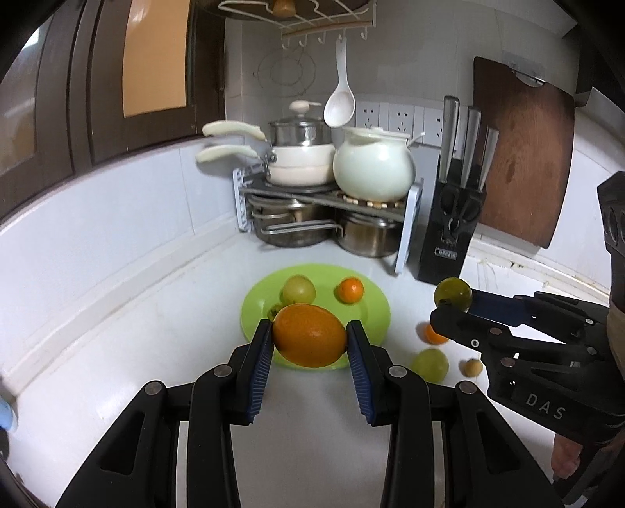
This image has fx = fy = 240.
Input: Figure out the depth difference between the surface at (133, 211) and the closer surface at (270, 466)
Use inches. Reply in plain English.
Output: 6.9 inches farther.
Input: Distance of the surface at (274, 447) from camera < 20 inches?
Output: Yes
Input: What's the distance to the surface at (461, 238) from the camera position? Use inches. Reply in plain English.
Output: About 14.1 inches.
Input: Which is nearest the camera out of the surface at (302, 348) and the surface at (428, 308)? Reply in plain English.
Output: Looks like the surface at (302, 348).
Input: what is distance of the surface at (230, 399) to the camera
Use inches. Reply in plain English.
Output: It's about 2.5 inches away.
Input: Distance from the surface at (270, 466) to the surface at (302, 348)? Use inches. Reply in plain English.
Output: 7.1 inches
